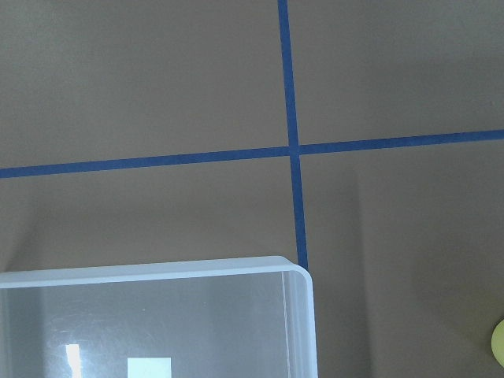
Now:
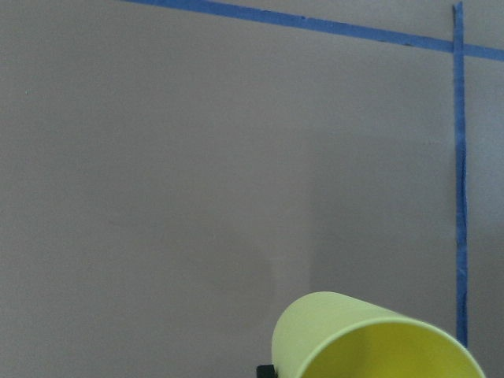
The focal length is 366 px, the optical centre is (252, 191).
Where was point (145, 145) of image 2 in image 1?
[456, 236]
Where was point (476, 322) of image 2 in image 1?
out of view
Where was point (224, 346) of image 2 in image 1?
out of view
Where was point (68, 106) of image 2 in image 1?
[408, 219]
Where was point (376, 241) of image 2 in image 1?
out of view
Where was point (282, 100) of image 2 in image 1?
out of view
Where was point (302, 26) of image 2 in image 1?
out of view
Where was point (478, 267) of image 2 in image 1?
out of view
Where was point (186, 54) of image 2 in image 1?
[474, 171]
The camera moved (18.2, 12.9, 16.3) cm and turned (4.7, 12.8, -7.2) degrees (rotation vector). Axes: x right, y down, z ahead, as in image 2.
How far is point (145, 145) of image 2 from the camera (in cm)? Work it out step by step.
In image 1: (456, 236)
Lens distortion: small
Without the rotation = (456, 236) rotated by (-4.7, -12.8, 7.2) degrees = (353, 280)
Shift in x = 353 - 145 = 208 px
Pixels from centre = 353 - 252 = 101 px
Depth = (focal length * move right - pixels from centre * move ahead) / shift = (366 * 18.2 - 101 * 16.3) / 208 = (6661.2 - 1646.3) / 208 = 5014.9 / 208 = 24.1 cm
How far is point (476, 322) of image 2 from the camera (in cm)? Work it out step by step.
In image 1: out of view, so can't triangulate
Estimated depth ≈ 28.2 cm
